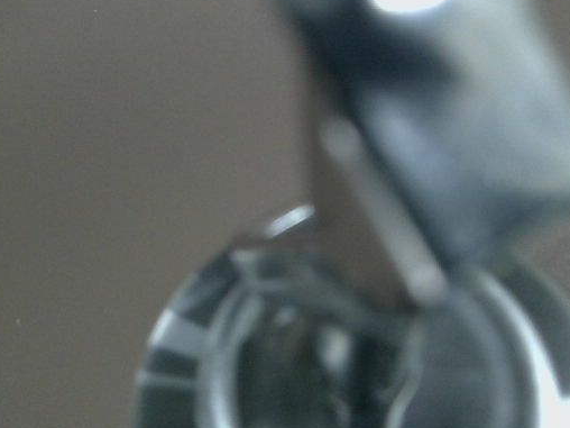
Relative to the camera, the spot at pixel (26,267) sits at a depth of 25 cm.
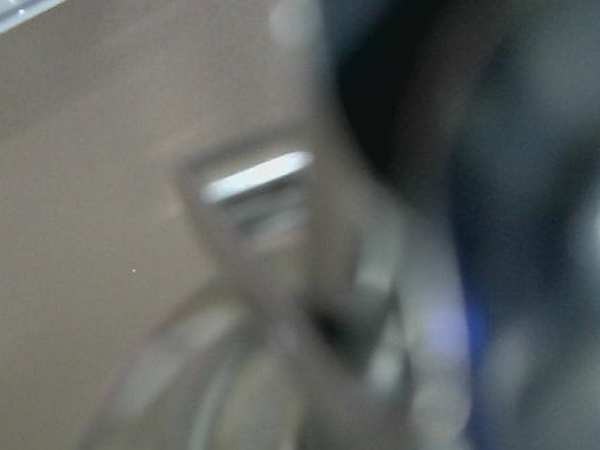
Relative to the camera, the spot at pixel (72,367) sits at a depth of 29 cm.
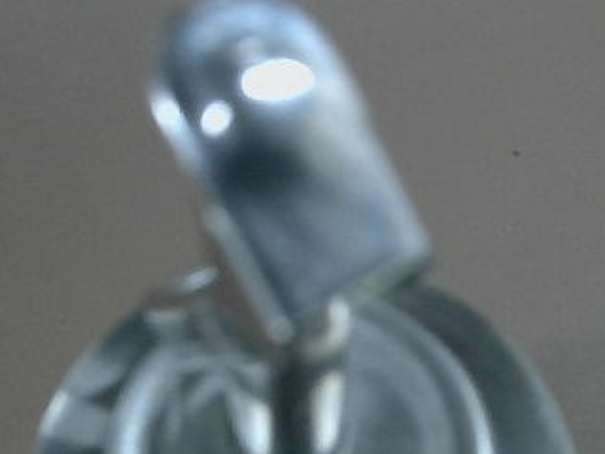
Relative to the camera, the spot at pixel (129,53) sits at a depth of 34 cm.
